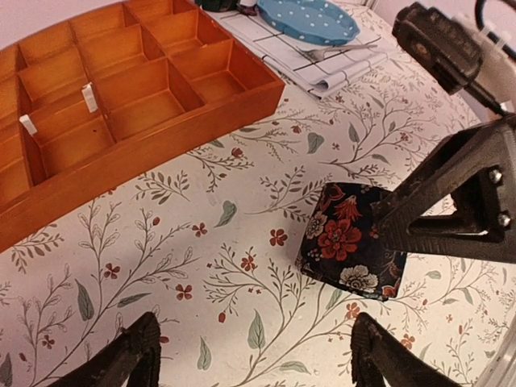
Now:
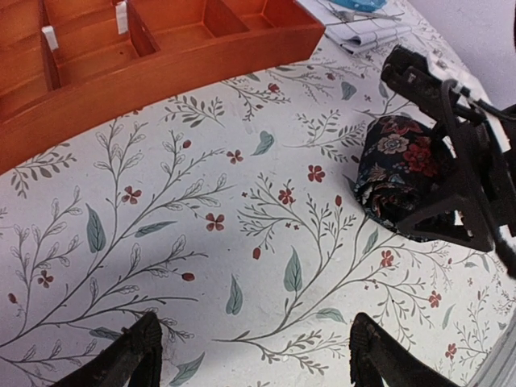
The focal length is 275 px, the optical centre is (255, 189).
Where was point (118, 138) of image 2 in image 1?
[96, 218]
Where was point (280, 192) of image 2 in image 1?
[243, 260]
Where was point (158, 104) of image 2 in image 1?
[129, 183]
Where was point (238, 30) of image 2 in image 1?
[196, 101]
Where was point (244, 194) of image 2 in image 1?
[209, 265]
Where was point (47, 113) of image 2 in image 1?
[32, 205]
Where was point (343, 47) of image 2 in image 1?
[311, 93]
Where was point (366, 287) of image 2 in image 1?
[330, 339]
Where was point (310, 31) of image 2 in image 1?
[268, 91]
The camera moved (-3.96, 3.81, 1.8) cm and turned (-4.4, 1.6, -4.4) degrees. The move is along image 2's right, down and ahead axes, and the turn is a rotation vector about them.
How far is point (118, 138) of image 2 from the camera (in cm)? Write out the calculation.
Same point in image 1: (96, 218)
Lens distortion: too large to triangulate
Depth: about 19.3 cm
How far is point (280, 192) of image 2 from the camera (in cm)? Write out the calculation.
Same point in image 1: (243, 260)
Lens distortion: small
Corrected for the turn = (243, 260) rotated by (4.4, -1.6, 4.4) degrees = (231, 237)
Parallax in x = 231 - 280 = -49 px
Pixels from centre = 231 - 255 = -24 px
Depth = (focal length * move right - pixels from centre * move ahead) / parallax = (275 * (-3.96) - (-24) * 1.8) / (-49) = (-1089 - (-43.2)) / (-49) = -1045.8 / (-49) = 21.3 cm
